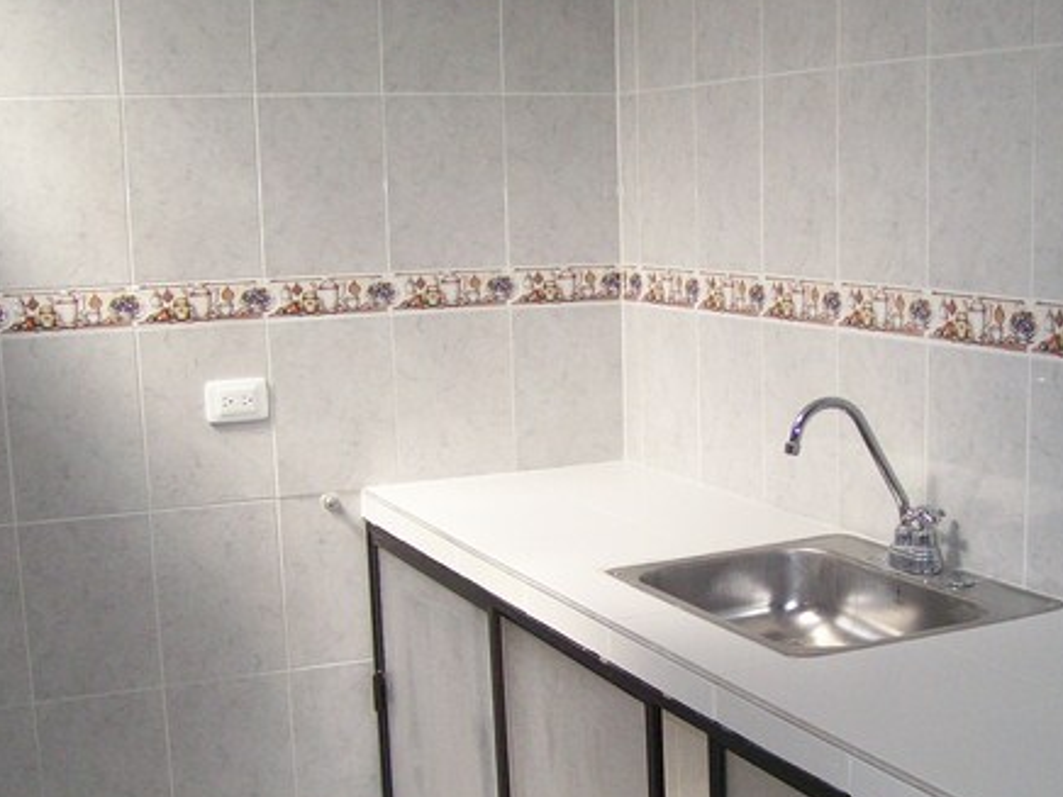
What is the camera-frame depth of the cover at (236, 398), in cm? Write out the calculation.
Edge pixels: (203, 401), (270, 401)
Physical size parallel to the image plane: about 13.0 cm
Apparent size = 270 - 203 = 67 px
Focal length: about 1620 px
Depth = focal length * physical size / apparent size = 1620 * 13.0 / 67 = 314.3 cm
